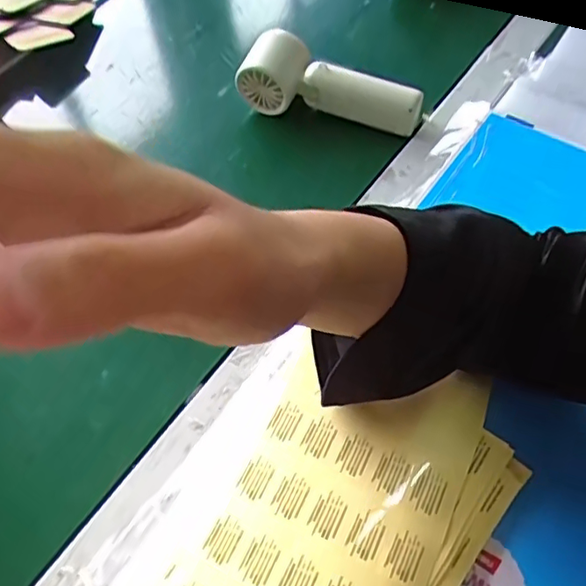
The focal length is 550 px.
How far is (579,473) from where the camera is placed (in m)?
0.33

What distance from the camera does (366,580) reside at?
29.0 centimetres

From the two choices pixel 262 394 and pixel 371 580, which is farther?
pixel 262 394

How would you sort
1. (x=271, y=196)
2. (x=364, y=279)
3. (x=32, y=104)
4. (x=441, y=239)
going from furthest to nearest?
(x=32, y=104)
(x=271, y=196)
(x=441, y=239)
(x=364, y=279)

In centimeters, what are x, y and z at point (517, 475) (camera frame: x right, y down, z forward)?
(13.2, 10.8, 32.5)

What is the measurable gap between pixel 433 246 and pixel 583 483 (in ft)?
0.64

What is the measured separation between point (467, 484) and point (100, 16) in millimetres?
639

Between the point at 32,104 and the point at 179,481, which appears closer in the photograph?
the point at 179,481

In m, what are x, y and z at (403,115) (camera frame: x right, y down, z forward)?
(0.093, -0.150, 0.468)

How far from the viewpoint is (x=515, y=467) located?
0.33m

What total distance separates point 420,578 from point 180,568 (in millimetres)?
129

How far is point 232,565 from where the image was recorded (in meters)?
0.30

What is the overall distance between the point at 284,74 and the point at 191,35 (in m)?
0.18

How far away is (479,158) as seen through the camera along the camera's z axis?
0.45 m

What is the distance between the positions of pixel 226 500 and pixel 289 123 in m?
0.36

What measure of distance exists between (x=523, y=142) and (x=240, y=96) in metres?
0.26

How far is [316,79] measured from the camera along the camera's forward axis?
48.4 cm

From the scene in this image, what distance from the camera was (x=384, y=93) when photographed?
45.7cm

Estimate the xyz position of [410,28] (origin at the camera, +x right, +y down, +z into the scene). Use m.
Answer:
(0.139, -0.314, 0.655)

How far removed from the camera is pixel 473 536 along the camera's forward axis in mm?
307

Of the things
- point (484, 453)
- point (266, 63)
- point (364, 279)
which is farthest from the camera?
point (266, 63)

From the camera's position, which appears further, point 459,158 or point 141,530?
point 459,158

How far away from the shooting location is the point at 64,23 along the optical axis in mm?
586
